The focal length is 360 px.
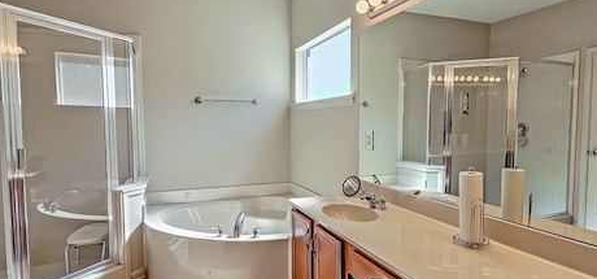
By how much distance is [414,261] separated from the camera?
125 centimetres

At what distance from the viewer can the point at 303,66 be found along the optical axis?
3.68 m

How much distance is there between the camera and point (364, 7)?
230 cm

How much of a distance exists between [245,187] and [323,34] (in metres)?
1.74

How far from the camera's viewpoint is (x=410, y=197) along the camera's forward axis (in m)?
2.00

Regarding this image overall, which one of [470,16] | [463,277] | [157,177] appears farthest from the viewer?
[157,177]

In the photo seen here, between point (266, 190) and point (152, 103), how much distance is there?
1405 mm

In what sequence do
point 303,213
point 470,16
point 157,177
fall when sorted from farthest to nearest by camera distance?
point 157,177 → point 303,213 → point 470,16

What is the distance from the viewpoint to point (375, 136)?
232 centimetres

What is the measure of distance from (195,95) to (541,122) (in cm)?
296

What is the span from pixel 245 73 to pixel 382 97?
182 cm

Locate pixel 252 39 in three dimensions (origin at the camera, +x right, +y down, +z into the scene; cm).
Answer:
(-46, -101, 368)

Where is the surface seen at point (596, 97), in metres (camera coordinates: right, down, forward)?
(0.95, -0.13, 1.11)

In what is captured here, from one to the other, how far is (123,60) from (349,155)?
2148mm

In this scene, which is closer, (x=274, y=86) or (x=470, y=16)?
(x=470, y=16)

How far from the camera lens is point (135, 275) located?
2.94 m

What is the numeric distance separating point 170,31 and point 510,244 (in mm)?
3220

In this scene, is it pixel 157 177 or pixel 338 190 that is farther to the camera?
pixel 157 177

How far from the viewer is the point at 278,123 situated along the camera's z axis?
3821 mm

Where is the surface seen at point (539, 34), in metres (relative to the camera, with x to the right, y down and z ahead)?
(0.89, -0.39, 1.29)

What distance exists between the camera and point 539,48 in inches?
51.2

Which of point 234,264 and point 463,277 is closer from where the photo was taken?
point 463,277

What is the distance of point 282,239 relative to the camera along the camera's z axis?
2.47m
